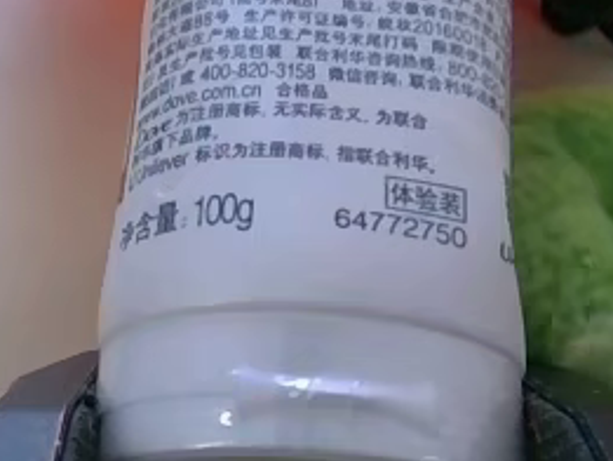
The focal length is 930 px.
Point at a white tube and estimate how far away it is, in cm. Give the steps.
Pixel: (320, 88)
Edges: (128, 164), (510, 164)
Apparent size = 510 - 128 = 382 px
Actual size: about 3.9 cm
Depth = focal length * actual size / apparent size = 930 * 3.9 / 382 = 9.5 cm
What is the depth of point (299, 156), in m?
0.085
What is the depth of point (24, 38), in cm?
17.1
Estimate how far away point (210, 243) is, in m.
0.083
